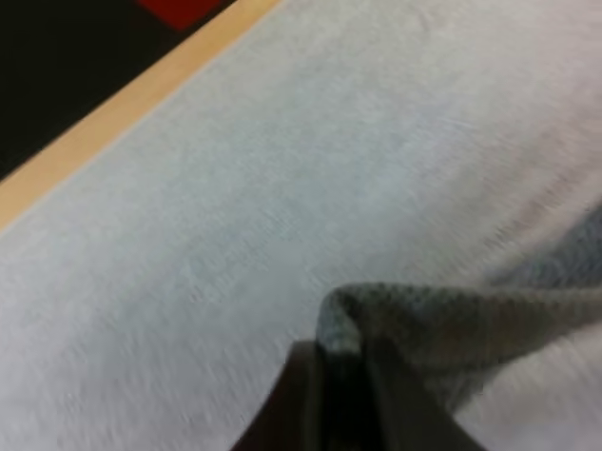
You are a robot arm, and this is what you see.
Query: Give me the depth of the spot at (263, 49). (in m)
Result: 0.437 metres
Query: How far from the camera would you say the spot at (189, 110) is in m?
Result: 0.432 metres
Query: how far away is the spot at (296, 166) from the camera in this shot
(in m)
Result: 0.409 metres
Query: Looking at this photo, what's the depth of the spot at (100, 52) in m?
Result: 0.458 metres
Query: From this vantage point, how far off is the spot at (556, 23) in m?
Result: 0.409 metres
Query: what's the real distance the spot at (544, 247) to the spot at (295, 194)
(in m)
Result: 0.167 metres
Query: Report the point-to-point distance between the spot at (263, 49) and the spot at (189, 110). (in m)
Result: 0.072 metres
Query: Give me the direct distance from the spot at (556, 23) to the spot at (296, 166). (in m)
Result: 0.208 metres
